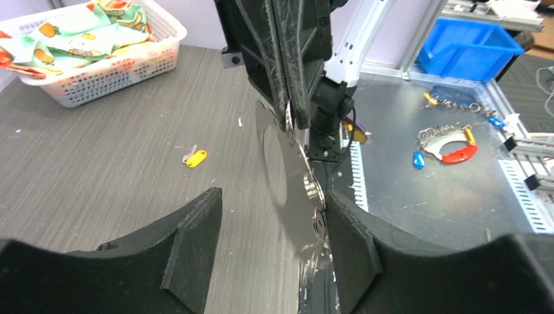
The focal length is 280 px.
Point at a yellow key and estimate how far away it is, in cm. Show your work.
Position in the image: (196, 158)
Endpoints: (188, 166), (205, 151)
Apparent size = sqrt((205 - 188)**2 + (166 - 151)**2) = 23 px
Actual size ~ 4.7 cm
Depth = focal length * actual size / apparent size = 280 * 4.7 / 23 = 57.2 cm
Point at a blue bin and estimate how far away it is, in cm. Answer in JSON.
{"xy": [470, 48], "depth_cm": 77.9}
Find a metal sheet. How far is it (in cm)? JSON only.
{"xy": [445, 202], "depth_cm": 57.5}
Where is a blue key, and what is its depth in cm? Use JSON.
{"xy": [418, 155], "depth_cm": 64.0}
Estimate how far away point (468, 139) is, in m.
0.69
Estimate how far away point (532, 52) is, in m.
2.89
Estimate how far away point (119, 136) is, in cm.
59.6
